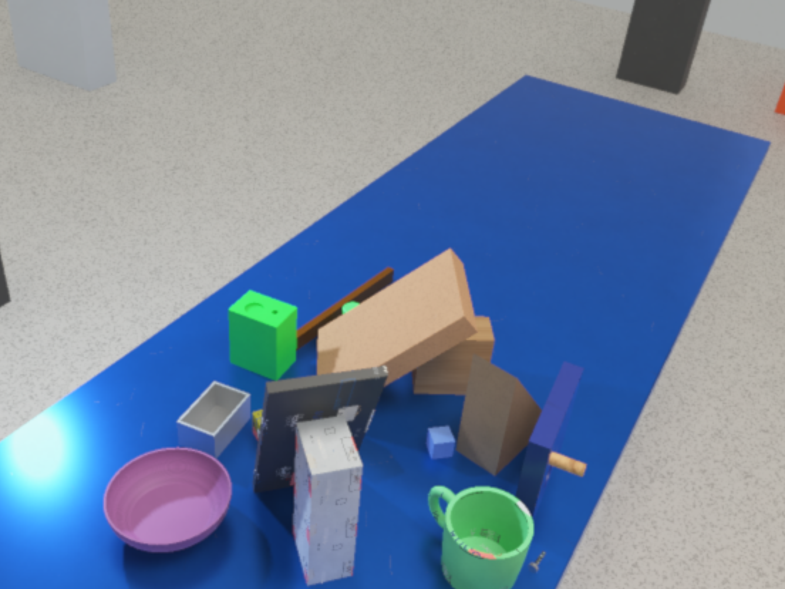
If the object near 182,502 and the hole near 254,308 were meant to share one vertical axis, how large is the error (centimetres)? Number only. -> 24.3
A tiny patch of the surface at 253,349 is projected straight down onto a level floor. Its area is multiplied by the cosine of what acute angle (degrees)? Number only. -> 90
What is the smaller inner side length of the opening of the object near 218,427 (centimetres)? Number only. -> 4.0
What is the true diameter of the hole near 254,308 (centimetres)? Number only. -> 2.2
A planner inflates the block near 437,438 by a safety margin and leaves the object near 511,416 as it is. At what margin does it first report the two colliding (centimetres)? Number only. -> 0.7
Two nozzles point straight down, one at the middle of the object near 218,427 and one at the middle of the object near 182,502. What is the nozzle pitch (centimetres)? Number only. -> 12.1
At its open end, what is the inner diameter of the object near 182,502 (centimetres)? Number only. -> 11.1
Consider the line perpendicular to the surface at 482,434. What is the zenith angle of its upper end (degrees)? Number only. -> 90
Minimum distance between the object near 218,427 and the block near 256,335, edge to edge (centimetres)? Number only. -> 6.6
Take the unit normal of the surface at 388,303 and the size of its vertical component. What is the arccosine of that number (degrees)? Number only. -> 40
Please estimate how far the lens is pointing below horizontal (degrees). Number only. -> 35
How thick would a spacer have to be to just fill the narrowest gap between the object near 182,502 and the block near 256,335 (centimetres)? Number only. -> 16.2
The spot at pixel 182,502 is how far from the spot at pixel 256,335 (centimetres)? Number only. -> 21.4
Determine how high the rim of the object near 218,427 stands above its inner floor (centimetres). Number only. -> 3.2
